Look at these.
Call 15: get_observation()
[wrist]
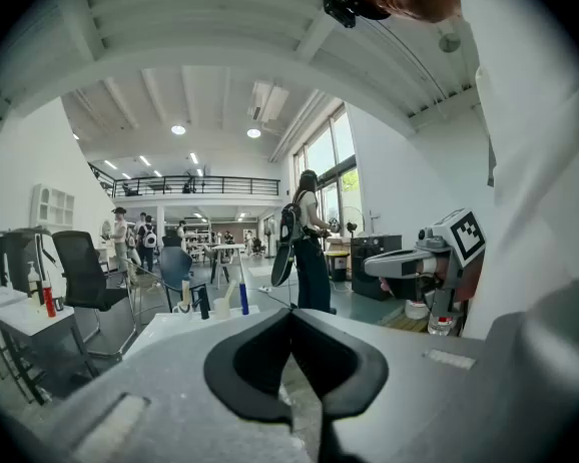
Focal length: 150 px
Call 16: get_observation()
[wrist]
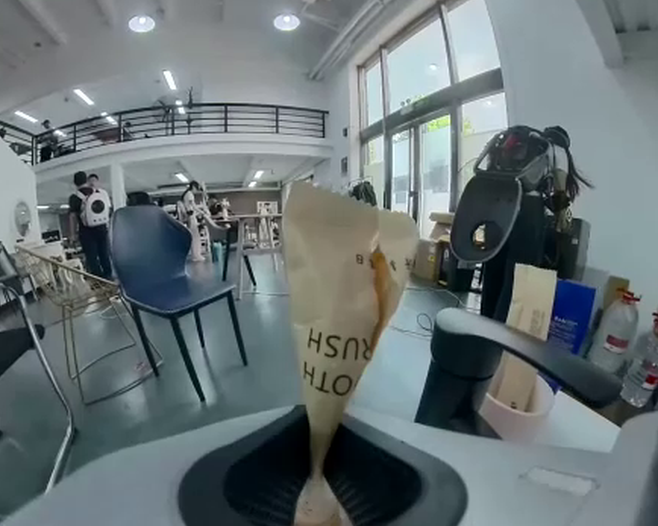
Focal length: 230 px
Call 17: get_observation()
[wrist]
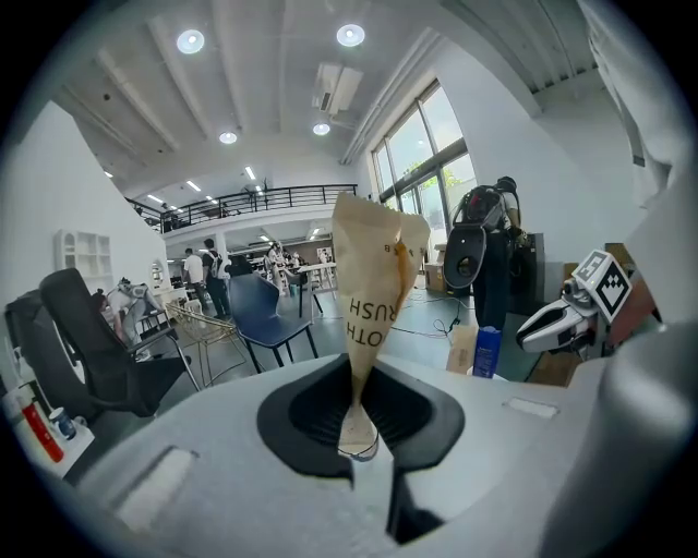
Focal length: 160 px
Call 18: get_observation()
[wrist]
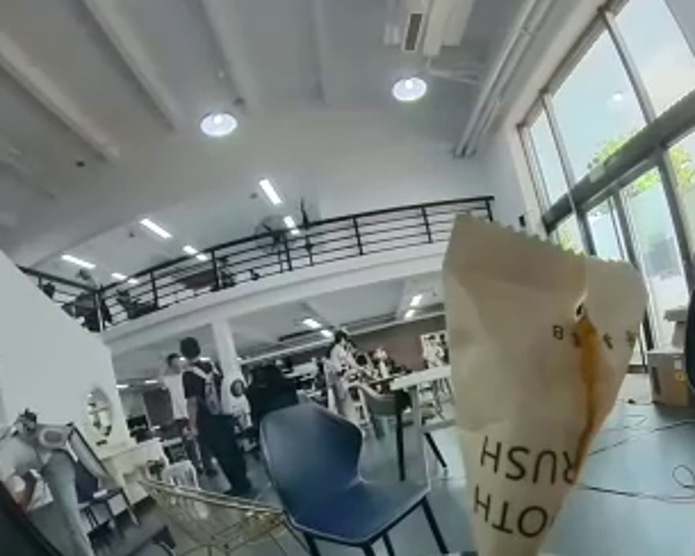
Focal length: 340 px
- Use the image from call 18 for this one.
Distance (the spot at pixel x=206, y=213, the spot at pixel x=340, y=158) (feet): 10.2
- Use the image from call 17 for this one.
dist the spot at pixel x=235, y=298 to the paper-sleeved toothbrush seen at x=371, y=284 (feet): 4.1
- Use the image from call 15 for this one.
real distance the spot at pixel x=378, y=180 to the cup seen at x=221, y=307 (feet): 9.5
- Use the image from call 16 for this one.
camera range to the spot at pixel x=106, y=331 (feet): 4.0
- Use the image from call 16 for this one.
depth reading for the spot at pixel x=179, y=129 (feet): 14.9
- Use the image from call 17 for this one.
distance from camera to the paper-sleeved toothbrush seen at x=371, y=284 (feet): 0.2
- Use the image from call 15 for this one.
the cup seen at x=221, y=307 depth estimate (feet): 2.3
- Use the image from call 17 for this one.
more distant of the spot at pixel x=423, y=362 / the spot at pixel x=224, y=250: spot at pixel x=224, y=250
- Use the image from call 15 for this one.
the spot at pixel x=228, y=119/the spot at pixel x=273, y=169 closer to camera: spot at pixel x=228, y=119
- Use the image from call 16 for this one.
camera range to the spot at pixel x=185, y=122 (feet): 14.6
